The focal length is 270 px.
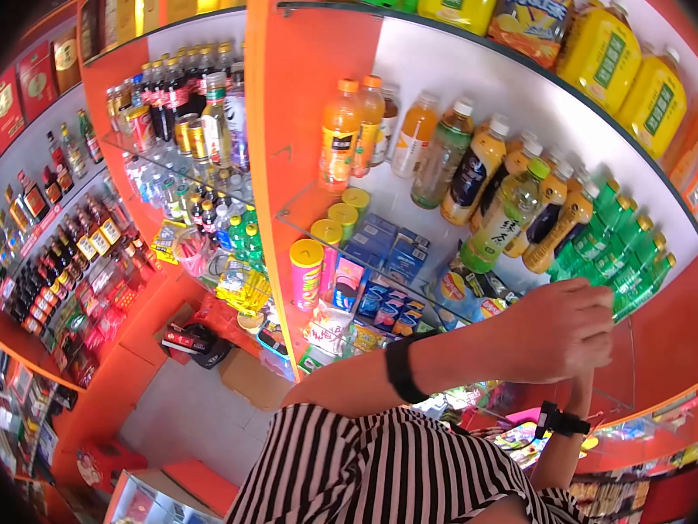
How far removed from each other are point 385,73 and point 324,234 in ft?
1.21

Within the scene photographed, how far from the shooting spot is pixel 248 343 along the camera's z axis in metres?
1.56

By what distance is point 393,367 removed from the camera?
8.86 inches

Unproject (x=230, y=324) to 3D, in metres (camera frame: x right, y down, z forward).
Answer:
(-0.712, 0.369, 1.469)

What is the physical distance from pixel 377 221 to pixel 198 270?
0.83 m

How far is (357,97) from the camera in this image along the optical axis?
36.7 centimetres

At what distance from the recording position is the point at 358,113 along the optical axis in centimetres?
38.4

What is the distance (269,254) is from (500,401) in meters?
0.93

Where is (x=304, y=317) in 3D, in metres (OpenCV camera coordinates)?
(-0.165, 0.204, 0.977)

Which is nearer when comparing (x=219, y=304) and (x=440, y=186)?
(x=440, y=186)

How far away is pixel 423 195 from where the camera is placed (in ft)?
1.57

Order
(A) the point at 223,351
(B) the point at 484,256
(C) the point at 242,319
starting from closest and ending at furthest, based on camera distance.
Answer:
(B) the point at 484,256, (C) the point at 242,319, (A) the point at 223,351

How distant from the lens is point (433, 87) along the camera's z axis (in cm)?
43.5

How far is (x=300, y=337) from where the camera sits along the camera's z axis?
40.13 inches

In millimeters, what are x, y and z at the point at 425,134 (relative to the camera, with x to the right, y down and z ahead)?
(146, -251, 467)

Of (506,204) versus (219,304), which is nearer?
(506,204)

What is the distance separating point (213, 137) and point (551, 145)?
25.30 inches

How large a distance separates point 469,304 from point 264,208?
51.8 centimetres

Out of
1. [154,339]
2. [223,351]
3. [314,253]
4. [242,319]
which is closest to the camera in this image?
[314,253]

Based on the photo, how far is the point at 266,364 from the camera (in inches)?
61.54

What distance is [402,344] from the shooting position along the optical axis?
24.1 cm

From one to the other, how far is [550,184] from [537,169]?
0.363ft

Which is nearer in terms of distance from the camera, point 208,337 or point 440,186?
point 440,186
